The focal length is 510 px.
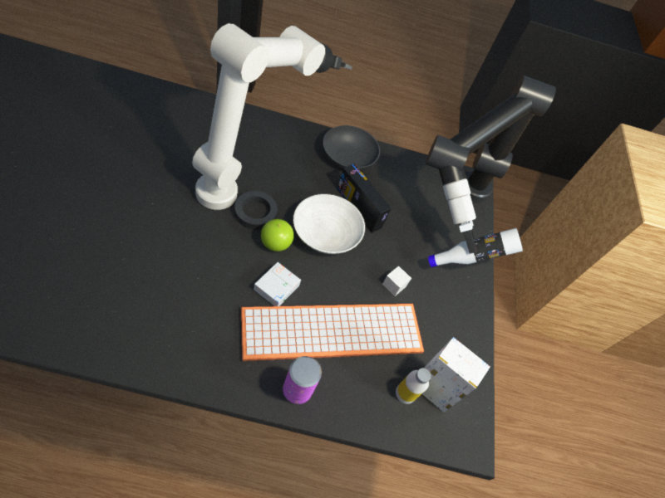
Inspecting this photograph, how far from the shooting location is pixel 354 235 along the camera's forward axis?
1373 millimetres

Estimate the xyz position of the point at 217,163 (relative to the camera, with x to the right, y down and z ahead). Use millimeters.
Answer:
(-282, -211, 1245)

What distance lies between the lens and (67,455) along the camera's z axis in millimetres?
1709

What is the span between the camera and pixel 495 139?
141.7 cm

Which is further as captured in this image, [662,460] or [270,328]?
[662,460]

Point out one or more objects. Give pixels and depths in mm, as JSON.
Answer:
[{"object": "bowl", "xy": [328, 223], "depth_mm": 1402}, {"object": "can", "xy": [302, 379], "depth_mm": 1020}, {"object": "keyboard", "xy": [328, 331], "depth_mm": 1207}, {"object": "cube", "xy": [396, 280], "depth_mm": 1291}]

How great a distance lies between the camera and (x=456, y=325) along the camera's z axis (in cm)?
130.7

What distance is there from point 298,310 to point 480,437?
510mm

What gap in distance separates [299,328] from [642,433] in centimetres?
182.7

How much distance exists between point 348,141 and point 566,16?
1.526 m

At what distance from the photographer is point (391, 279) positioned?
1291mm

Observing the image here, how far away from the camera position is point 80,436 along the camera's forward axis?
1.747 m

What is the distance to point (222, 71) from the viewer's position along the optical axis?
1.088 meters

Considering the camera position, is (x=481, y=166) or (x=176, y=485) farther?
(x=176, y=485)

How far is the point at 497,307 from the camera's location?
239.6 cm

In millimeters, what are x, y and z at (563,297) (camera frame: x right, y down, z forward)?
(944, 199, 2079)

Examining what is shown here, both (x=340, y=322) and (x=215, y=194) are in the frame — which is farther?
(x=215, y=194)

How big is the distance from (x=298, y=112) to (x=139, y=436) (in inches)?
73.09
